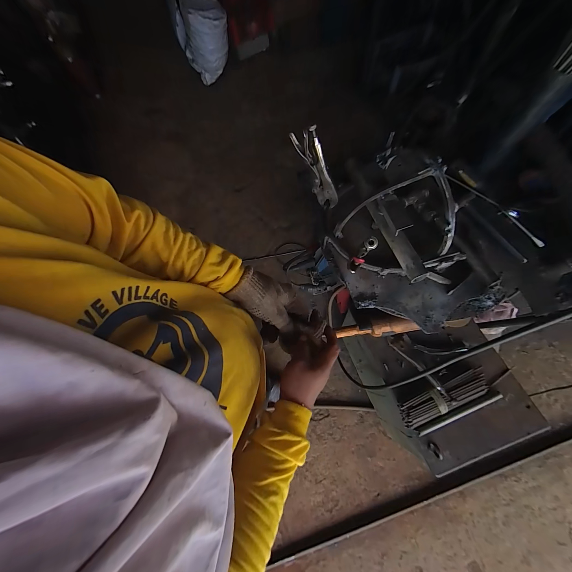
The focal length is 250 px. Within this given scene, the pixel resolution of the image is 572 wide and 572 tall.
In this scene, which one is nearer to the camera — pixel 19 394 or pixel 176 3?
pixel 19 394

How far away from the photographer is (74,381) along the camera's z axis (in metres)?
0.135

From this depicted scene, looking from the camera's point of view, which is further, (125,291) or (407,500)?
(407,500)

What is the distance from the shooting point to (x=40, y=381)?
0.125 metres

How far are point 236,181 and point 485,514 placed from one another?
6.775 feet

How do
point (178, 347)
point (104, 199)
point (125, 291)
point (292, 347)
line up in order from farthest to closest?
point (292, 347) > point (104, 199) > point (178, 347) > point (125, 291)

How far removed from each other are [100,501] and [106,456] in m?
0.028

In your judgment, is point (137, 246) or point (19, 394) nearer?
point (19, 394)

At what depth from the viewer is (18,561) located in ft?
0.357

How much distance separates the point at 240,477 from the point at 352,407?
0.956 m

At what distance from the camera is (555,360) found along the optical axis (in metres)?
1.148

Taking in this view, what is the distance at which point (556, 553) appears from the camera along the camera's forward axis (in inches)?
37.05

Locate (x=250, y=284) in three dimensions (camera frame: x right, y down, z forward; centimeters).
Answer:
(-5.4, -0.2, 38.3)

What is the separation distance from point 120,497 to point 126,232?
263mm

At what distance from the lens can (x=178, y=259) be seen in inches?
13.39

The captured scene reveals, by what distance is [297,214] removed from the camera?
4.909ft

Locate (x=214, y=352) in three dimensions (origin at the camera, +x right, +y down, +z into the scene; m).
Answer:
(-0.081, 0.075, 0.282)

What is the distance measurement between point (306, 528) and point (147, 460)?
1231mm

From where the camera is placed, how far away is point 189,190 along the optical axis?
1.772m

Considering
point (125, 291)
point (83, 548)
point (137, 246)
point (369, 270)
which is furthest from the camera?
point (369, 270)

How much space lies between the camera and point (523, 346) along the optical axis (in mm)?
1175

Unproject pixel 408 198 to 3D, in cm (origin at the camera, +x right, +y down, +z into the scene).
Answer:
(25.3, -18.0, 51.4)

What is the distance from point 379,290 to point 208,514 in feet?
1.310
